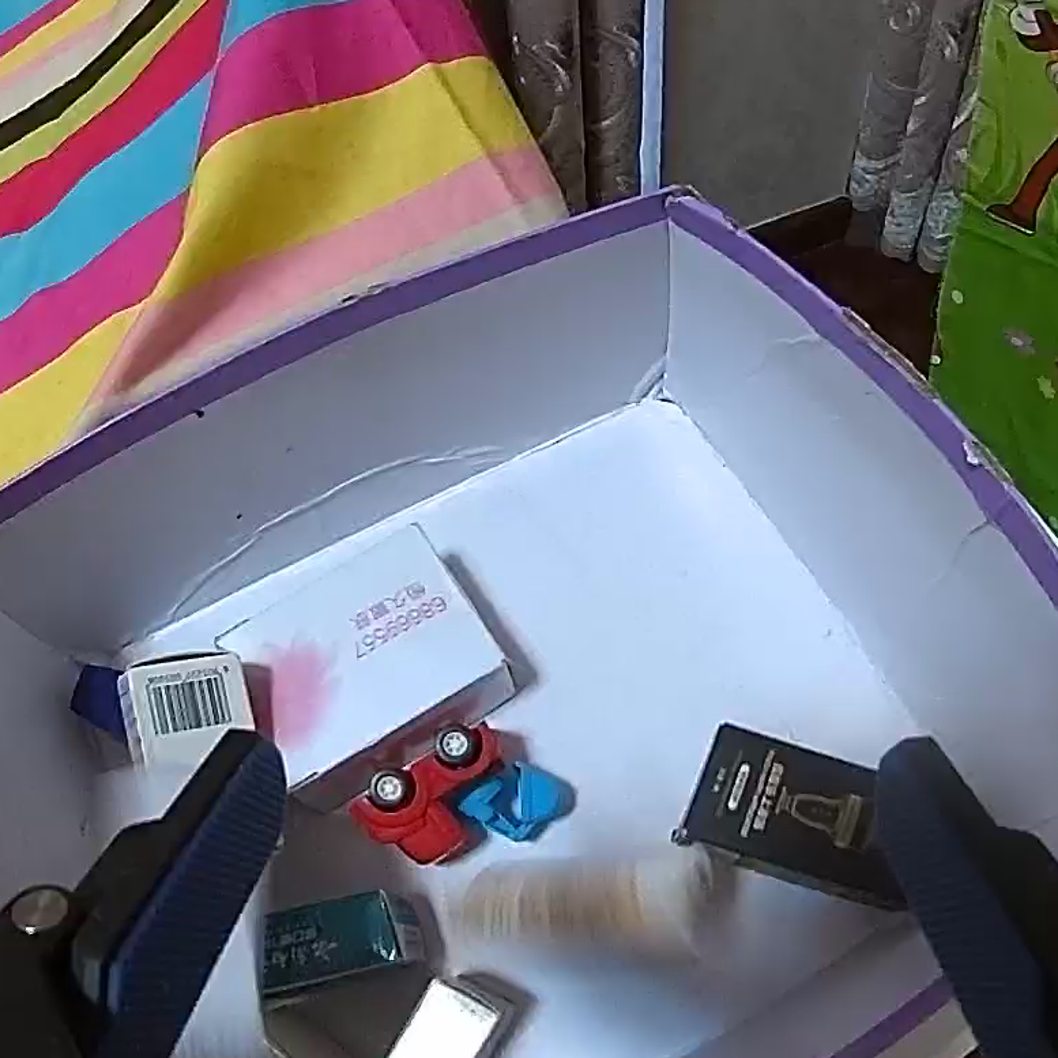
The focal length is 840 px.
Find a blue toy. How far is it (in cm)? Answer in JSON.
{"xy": [523, 799], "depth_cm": 26.2}
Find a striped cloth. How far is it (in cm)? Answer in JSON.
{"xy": [25, 139], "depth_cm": 35.2}
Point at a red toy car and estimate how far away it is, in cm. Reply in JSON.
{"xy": [428, 793], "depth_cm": 25.3}
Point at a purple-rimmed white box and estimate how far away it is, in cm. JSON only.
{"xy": [1011, 515], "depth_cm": 20.8}
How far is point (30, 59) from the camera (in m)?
0.411
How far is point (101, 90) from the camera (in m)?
0.349
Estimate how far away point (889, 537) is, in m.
0.265
